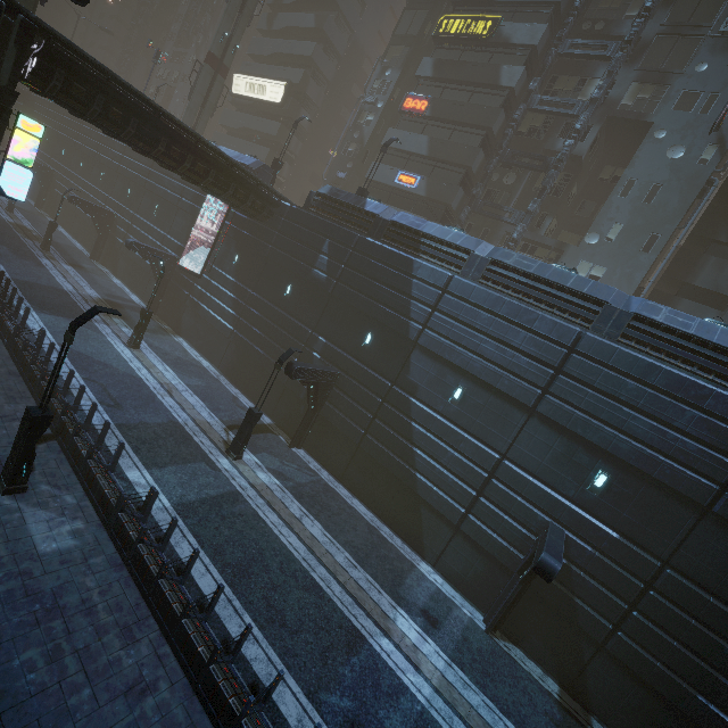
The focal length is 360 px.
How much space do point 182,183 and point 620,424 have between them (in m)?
33.5

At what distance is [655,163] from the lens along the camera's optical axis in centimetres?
2400

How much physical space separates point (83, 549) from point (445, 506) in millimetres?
12808

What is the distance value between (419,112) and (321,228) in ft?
55.6

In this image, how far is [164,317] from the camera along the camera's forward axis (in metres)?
28.8

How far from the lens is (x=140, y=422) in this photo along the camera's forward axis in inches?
610

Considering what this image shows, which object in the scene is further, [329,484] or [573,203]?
[573,203]

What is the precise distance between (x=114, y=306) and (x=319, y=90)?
34743 mm

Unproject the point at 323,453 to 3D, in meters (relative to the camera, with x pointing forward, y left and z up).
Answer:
(19.84, 2.20, -4.87)

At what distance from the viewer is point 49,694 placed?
6.76 meters

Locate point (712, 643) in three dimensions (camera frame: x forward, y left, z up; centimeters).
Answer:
(1145, -1097, -879)

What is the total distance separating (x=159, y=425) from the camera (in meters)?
15.9

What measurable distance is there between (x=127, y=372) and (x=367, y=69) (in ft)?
161

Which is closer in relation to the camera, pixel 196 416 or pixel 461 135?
pixel 196 416

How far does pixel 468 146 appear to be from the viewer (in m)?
27.5

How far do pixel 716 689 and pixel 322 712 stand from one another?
12341 mm

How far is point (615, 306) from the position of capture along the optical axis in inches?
562

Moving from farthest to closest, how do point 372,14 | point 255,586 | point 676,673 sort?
point 372,14 → point 676,673 → point 255,586

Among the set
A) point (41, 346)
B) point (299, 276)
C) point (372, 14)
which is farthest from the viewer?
point (372, 14)

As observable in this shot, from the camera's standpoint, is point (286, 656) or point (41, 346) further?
point (41, 346)

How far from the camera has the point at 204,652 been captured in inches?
314

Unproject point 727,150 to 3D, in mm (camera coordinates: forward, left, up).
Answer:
(23594, -23557, 13824)

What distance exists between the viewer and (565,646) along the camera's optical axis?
44.3 ft
